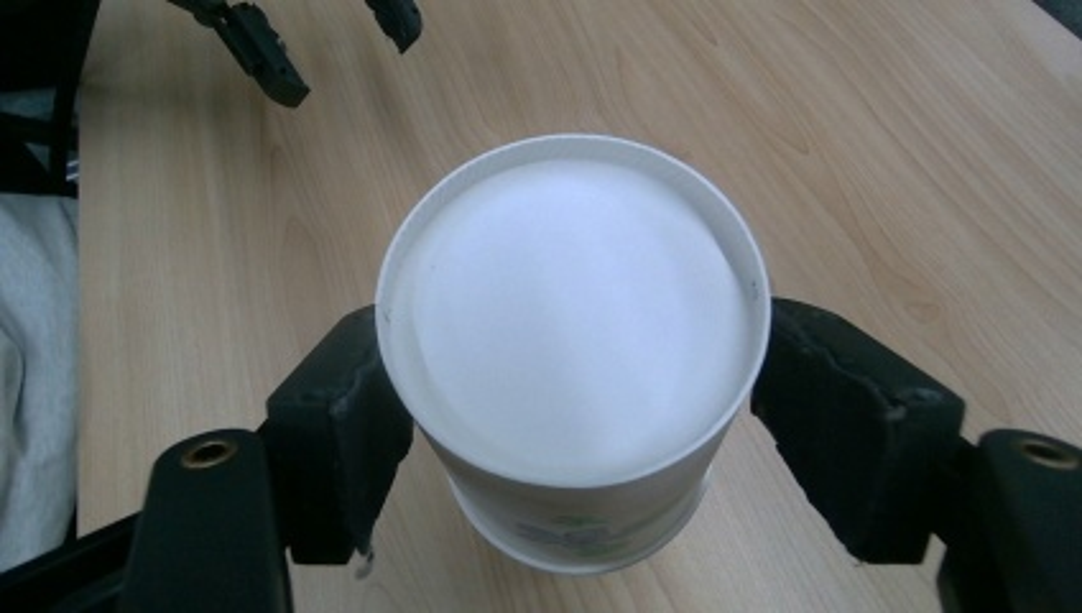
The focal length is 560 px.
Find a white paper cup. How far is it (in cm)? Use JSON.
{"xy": [572, 292], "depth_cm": 8.6}
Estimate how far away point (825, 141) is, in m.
0.31
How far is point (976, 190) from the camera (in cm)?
29.1
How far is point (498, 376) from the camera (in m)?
0.08
